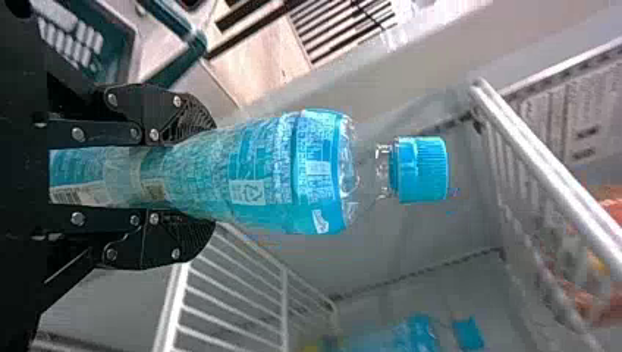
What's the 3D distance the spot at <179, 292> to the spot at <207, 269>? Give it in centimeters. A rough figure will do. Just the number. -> 7
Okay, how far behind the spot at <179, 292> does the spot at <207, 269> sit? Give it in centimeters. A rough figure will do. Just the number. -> 7
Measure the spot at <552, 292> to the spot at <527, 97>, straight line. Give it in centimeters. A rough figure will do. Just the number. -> 18
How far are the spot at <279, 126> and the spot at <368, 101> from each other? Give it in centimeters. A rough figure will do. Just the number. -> 17
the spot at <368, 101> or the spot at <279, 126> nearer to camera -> spot at <279, 126>
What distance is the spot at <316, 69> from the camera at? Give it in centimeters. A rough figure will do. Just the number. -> 29
